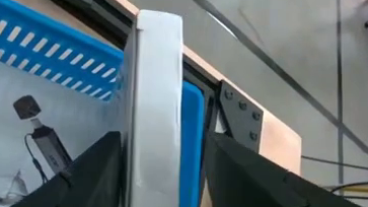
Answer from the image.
Input: fingers to the slim white box at (154,104) how far
Report lengths in cm. Roughly is fine. Write numbers in words.
Output: Two centimetres
